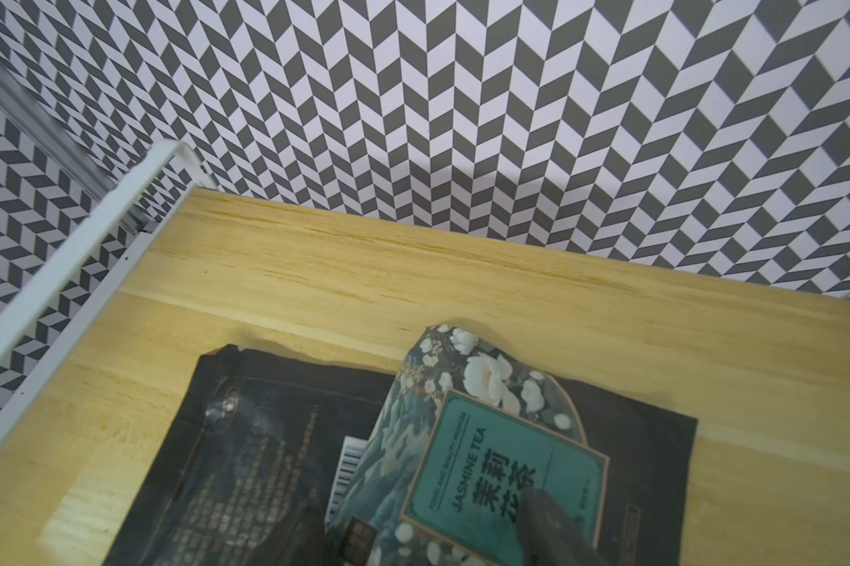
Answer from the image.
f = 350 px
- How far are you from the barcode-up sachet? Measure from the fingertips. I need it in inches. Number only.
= 0.8
